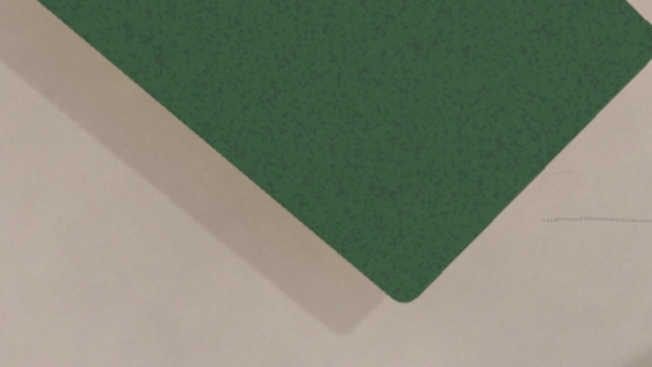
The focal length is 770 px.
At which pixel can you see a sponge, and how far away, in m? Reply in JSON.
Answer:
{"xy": [326, 13], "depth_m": 0.144}

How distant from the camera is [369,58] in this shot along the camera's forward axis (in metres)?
0.147

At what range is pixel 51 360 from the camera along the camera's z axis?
0.637 feet

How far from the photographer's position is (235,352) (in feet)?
0.639

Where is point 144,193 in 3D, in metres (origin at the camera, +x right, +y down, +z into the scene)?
(-0.043, 0.002, 0.183)

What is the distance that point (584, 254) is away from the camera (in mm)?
190

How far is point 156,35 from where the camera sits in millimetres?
144

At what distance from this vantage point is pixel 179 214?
0.184 m

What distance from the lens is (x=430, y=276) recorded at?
160 millimetres

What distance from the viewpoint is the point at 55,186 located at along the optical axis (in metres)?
0.182
